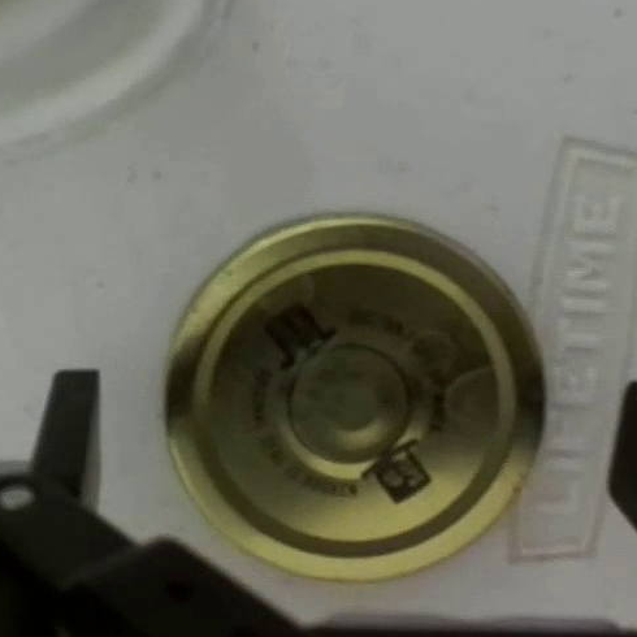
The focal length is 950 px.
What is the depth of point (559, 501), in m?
0.175
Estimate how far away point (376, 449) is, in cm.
17.0
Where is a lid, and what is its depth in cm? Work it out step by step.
Pixel: (351, 506)
Edge pixels: (165, 398), (544, 398)
Apparent span = 544 − 165 = 379 px
True span ≈ 6.7 cm
Distance from the camera = focal length × true span ÷ apparent span = 950 × 6.7 ÷ 379 = 16.8 cm
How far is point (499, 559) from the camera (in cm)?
17.8
